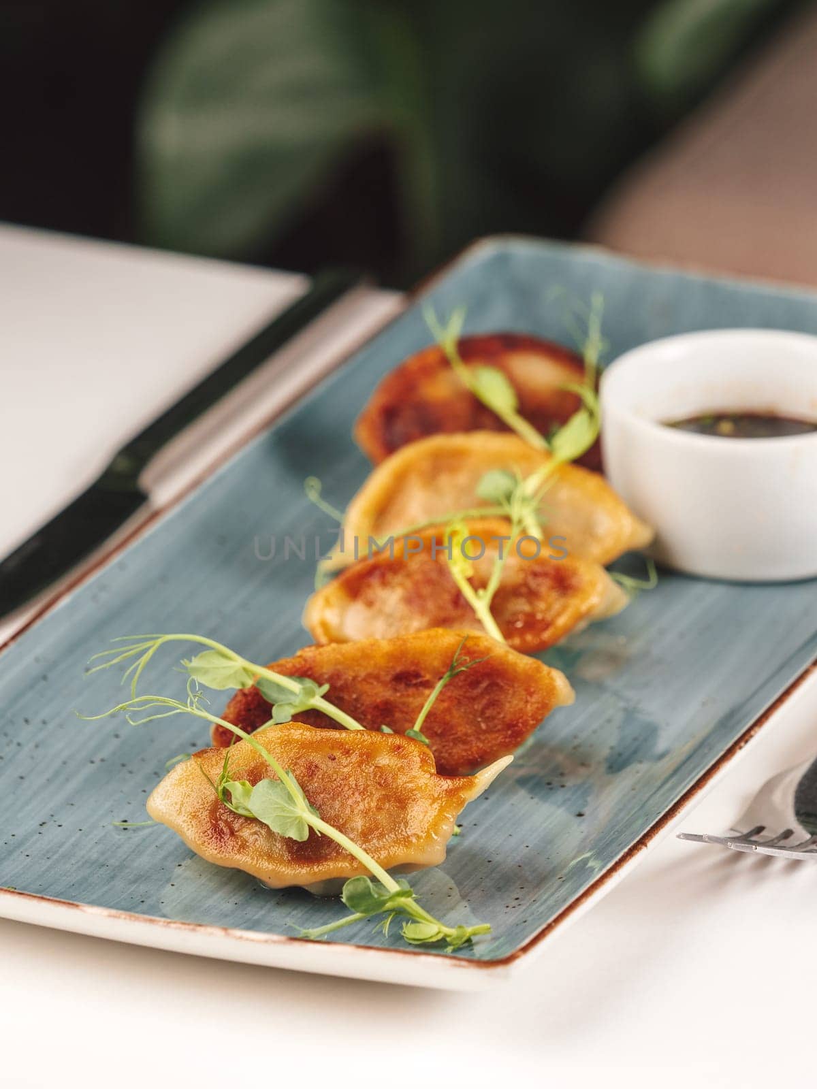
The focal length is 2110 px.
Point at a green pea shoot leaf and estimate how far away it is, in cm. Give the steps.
Location: (281, 808)
Edge pixels: (255, 784), (308, 834)
Size in the image = sqrt((308 - 255)^2 + (834 - 784)^2) = 73 px
Real size: about 1.5 cm
Depth = focal length * real size / size in the image = 2110 * 1.5 / 73 = 43.4 cm
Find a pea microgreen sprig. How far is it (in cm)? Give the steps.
Location: (299, 825)
Edge pixels: (133, 697), (453, 949)
Size in the image = sqrt((453 - 133)^2 + (949 - 697)^2) = 407 px
Real size: about 8.5 cm
Depth = focal length * real size / size in the image = 2110 * 8.5 / 407 = 44.1 cm
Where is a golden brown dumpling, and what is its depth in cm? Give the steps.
Location: (406, 687)
Edge pixels: (239, 691), (572, 700)
Size in the image = sqrt((572 - 239)^2 + (700 - 691)^2) = 333 px
Real size: about 7.8 cm
Depth = focal length * real size / size in the image = 2110 * 7.8 / 333 = 49.4 cm
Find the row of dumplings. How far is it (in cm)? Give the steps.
Location: (419, 631)
Edge pixels: (279, 883), (571, 356)
Size in the image = sqrt((571 - 279)^2 + (883 - 356)^2) = 602 px
Real size: about 15.2 cm
Depth = focal length * real size / size in the image = 2110 * 15.2 / 602 = 53.3 cm
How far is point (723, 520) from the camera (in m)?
0.575
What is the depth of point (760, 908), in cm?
45.3
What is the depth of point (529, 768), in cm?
50.0
